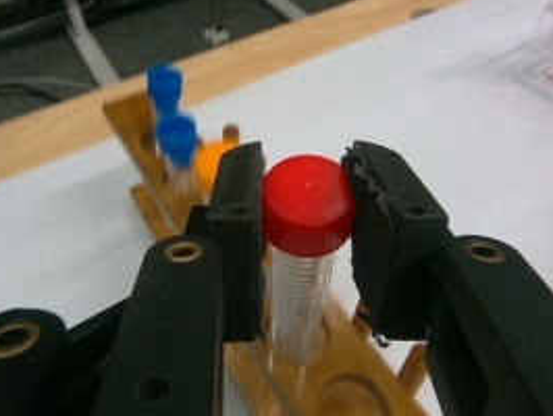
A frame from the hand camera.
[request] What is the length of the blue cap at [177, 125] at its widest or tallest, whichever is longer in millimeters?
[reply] 21 mm
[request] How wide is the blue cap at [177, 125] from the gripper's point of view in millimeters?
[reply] 15 mm
